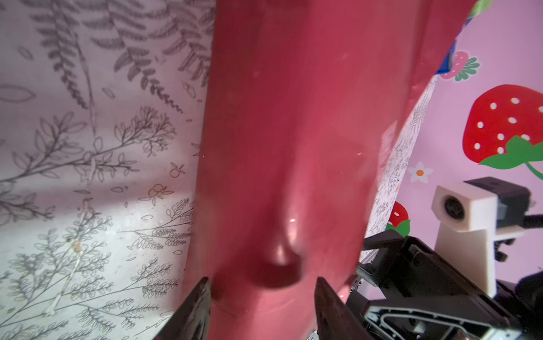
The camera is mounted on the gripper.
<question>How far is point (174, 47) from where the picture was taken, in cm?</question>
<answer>10.3</answer>
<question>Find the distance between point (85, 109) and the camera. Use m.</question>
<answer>0.088</answer>
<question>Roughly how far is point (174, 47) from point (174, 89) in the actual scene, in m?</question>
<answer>0.020</answer>
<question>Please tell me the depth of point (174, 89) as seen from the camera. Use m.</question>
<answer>0.109</answer>
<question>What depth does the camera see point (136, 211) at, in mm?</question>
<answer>115</answer>
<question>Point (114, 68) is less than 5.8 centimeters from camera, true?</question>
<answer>No</answer>
